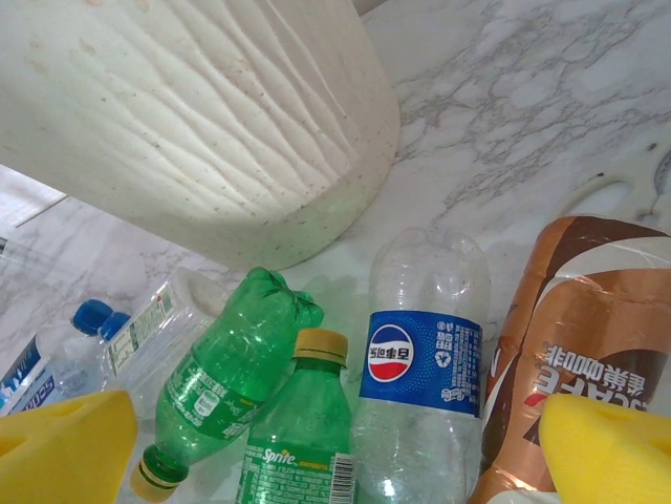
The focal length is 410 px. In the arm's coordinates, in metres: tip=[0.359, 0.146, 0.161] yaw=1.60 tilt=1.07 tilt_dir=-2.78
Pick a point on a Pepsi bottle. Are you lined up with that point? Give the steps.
Pepsi bottle: at (415, 424)
Spot straight below the gripper: (472, 457)
Error right in the image ~ -0.018 m
Error up in the image ~ 0.013 m
Image right, in the arm's axes = (cos(yaw), sin(yaw)) = (cos(1.60), sin(1.60)) = (-0.029, 1.000)
Image up, in the arm's axes = (-sin(yaw), cos(yaw)) = (-1.000, -0.029)
Move = error right * image right + error up * image up = -0.018 * (-0.029, 1.000) + 0.013 * (-1.000, -0.029) = (-0.012, -0.018) m
New position = tip + move = (0.359, 0.146) + (-0.012, -0.018) = (0.347, 0.128) m
Length of the move = sqrt((-0.012)**2 + (-0.018)**2) = 0.022 m
Lined up (within 0.02 m)? 0.022 >= 0.02, so no
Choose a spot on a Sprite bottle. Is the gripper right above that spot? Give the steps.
Sprite bottle: at (232, 370)
Spot straight below the gripper: (472, 457)
Error right in the image ~ -0.128 m
Error up in the image ~ 0.052 m
Image right, in the arm's axes = (cos(yaw), sin(yaw)) = (cos(1.60), sin(1.60)) = (-0.029, 1.000)
Image up, in the arm's axes = (-sin(yaw), cos(yaw)) = (-1.000, -0.029)
Move = error right * image right + error up * image up = -0.128 * (-0.029, 1.000) + 0.052 * (-1.000, -0.029) = (-0.048, -0.130) m
New position = tip + move = (0.359, 0.146) + (-0.048, -0.130) = (0.311, 0.016) m
Length of the move = sqrt((-0.048)**2 + (-0.130)**2) = 0.139 m
Lined up (within 0.02 m)? 0.139 >= 0.02, so no
